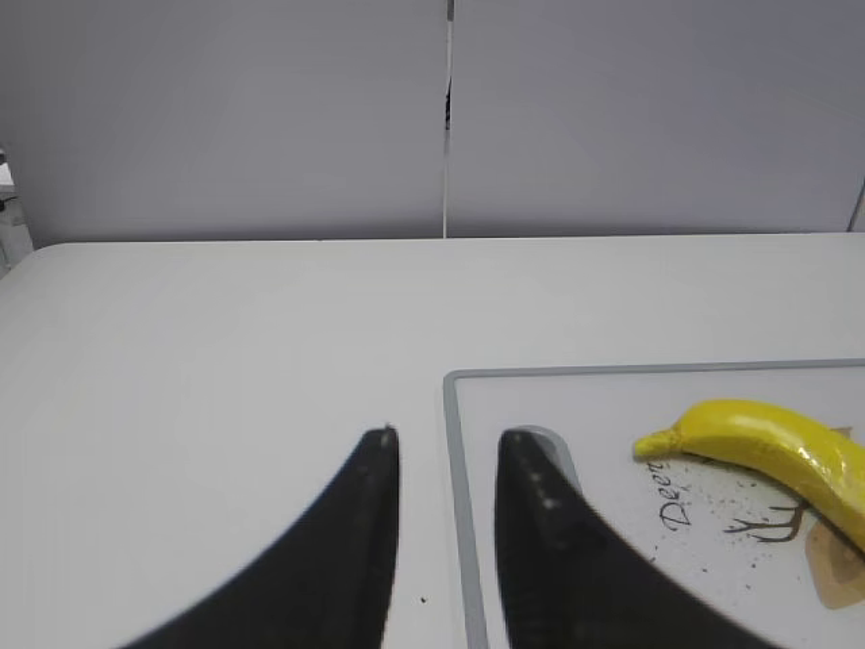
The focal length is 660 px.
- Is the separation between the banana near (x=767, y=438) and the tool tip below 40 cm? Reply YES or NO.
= YES
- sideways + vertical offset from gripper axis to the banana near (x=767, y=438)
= 16.6 cm to the right, then 11.1 cm down
